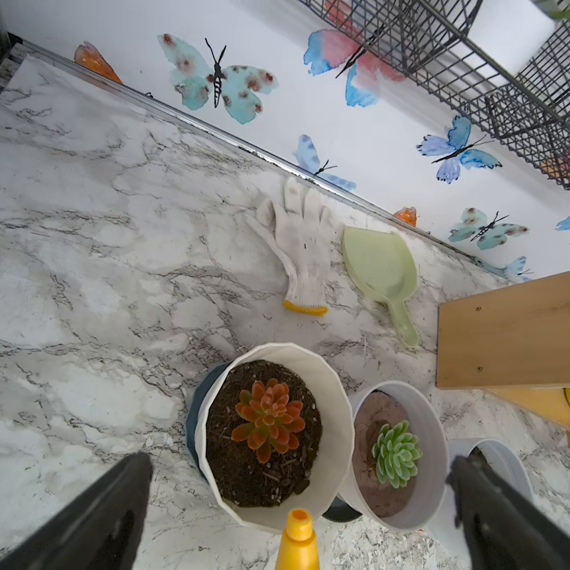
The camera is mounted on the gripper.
Q1. what's the side-to-side gap from the fingers to the orange succulent at (268, 420)
(in centimetres) Return JSON. Use signs: + is left.
A1. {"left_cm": 2.7}

Q2. Measured only along the gripper's pointing direction, how far away from the fingertips is the orange succulent at (268, 420)? (in centimetres) Return JSON.
A2. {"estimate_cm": 13.6}

